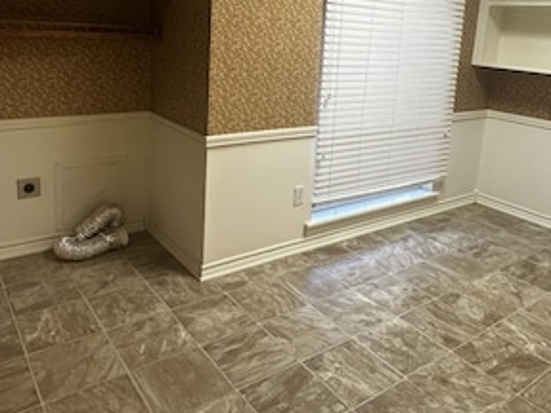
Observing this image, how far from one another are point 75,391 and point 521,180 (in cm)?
327

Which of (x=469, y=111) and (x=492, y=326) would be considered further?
(x=469, y=111)

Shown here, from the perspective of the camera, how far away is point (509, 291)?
2668mm

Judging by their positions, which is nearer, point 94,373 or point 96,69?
point 94,373

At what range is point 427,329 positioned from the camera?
2.33m

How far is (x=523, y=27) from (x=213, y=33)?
2.54m

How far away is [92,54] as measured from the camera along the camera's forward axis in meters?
2.61

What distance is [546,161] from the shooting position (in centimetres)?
346

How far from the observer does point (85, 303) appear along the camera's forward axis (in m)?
2.39

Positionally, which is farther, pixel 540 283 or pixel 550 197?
pixel 550 197

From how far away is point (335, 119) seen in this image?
9.33 feet

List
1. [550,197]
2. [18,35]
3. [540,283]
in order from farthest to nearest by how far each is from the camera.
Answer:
[550,197]
[540,283]
[18,35]

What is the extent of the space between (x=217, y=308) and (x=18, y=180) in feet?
4.26

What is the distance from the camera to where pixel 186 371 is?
6.57ft

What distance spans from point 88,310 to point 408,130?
88.4 inches

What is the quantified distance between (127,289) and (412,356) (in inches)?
54.5

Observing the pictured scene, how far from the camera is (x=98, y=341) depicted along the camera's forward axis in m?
2.15

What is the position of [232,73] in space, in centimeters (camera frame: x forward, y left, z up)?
(232, 22, 69)

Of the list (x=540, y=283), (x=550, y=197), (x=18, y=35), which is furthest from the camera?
(x=550, y=197)

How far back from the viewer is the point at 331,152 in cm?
291

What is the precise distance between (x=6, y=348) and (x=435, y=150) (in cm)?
285

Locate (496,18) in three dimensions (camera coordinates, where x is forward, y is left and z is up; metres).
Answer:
(3.43, -1.69, 1.46)

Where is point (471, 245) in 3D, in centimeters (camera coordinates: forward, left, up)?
(318, -128, -22)
